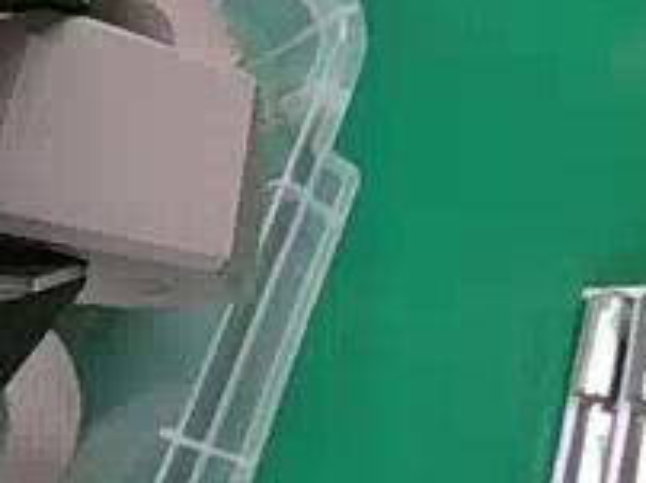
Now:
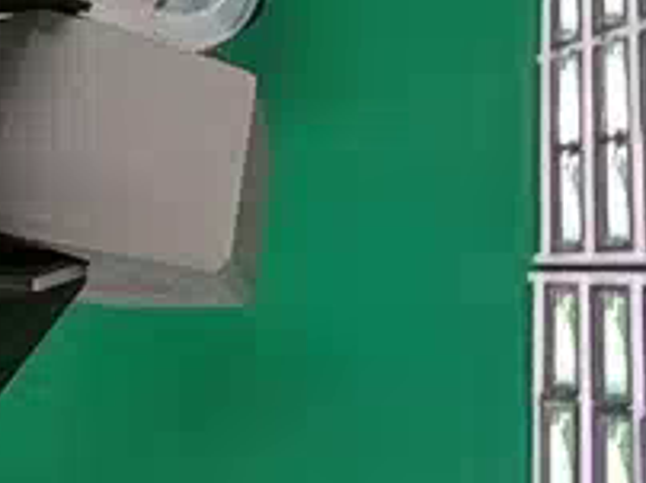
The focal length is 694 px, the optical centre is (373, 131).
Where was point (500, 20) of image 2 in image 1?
[504, 469]
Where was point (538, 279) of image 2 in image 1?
out of view
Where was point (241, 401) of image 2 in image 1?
out of view
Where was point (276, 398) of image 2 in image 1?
out of view
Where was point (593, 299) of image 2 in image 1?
out of view
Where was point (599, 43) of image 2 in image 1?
out of view
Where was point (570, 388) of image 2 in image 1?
out of view
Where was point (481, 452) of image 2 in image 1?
out of view
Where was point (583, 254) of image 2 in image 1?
out of view
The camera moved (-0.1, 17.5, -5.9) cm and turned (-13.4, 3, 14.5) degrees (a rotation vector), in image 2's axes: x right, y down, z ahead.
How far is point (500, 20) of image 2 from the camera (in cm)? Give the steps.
Same point in image 1: (504, 469)
Lens distortion: small
Without the rotation = (504, 469) rotated by (13.4, -3, -14.5) degrees = (513, 251)
Disparity in y = 251 - 20 = 231 px
Pixels from centre = 251 - 131 = 120 px
Depth = (focal length * move down - pixels from centre * move ahead) / disparity = (694 * 17.5 - 120 * (-5.9)) / 231 = (12145 - (-708)) / 231 = 12853 / 231 = 55.6 cm
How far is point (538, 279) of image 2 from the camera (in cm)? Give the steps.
Same point in image 1: out of view, so can't triangulate
Estimated depth: about 51.4 cm
